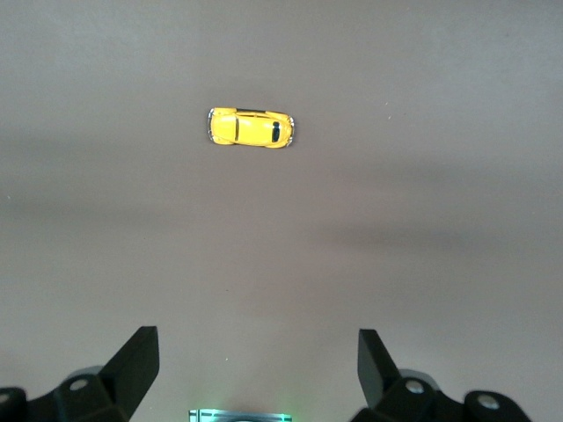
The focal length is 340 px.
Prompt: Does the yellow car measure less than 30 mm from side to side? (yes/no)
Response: no

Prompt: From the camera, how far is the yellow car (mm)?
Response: about 424 mm

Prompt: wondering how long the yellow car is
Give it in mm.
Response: about 111 mm

